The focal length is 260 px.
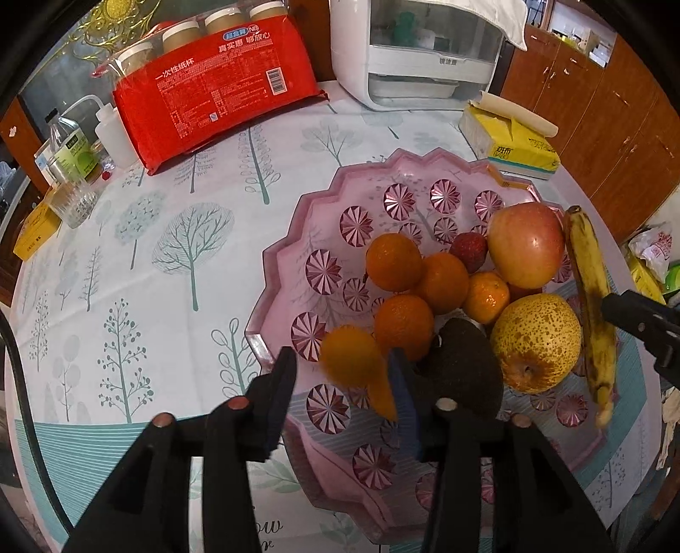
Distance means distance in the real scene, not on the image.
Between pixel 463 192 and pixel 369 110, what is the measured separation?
9.55 inches

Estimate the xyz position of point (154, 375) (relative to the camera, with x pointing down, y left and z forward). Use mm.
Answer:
(76, 160, 177)

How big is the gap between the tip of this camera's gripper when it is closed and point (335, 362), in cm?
0.4

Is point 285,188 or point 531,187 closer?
point 531,187

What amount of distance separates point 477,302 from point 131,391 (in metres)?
0.30

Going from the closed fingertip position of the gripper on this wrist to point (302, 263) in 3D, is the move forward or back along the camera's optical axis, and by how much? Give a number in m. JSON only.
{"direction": "forward", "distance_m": 0.025}

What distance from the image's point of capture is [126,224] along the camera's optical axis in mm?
249

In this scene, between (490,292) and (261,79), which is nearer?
(490,292)

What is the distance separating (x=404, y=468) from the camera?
12.1 centimetres

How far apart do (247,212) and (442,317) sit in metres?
0.20

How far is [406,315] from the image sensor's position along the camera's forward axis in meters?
0.15

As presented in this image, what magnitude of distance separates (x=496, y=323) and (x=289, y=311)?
13.9 centimetres

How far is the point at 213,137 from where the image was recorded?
0.29 meters

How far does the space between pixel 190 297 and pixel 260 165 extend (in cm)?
17.4

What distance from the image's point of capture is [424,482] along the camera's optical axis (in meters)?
0.11

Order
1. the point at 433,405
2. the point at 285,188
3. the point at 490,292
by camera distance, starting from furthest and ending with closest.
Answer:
the point at 285,188
the point at 490,292
the point at 433,405

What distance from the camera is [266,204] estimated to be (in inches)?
9.82

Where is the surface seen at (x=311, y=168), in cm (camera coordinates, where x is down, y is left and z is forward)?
(-13.4, 3.1, 27.1)

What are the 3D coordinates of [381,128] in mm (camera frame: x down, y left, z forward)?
(-220, -59, 309)

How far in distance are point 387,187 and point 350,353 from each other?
4.95 inches

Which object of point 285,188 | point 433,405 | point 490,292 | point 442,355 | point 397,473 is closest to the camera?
point 433,405

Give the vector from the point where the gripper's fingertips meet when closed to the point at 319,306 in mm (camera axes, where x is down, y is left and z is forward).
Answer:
(-24, 11, 29)

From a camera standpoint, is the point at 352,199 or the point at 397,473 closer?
the point at 397,473

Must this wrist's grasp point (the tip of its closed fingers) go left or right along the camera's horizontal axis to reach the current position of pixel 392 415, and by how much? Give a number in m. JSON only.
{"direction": "right", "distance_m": 0.030}

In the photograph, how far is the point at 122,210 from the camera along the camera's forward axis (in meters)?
0.26

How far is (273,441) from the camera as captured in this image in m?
0.07

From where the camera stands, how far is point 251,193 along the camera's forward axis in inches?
10.13
